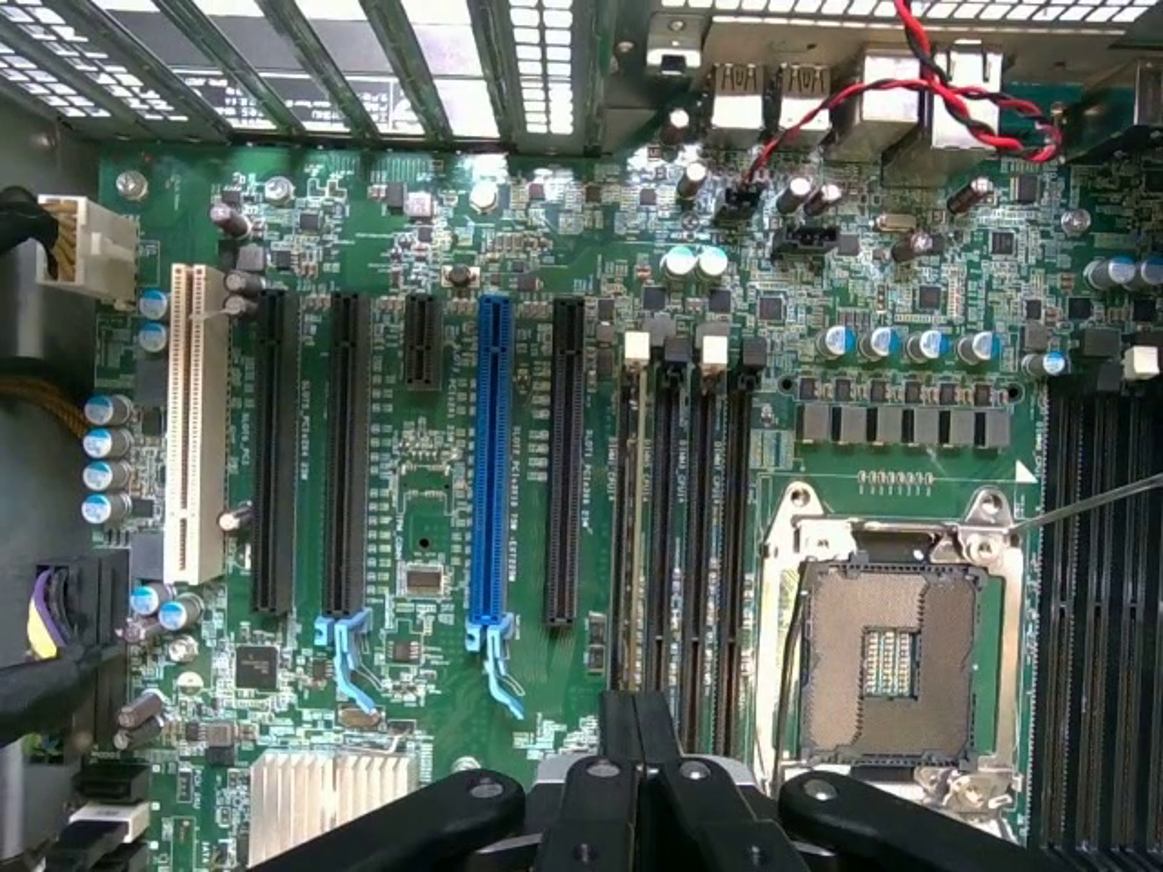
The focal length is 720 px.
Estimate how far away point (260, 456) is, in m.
0.199
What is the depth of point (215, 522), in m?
0.199
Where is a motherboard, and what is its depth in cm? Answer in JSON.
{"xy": [478, 440], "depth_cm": 19.8}
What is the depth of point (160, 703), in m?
0.205
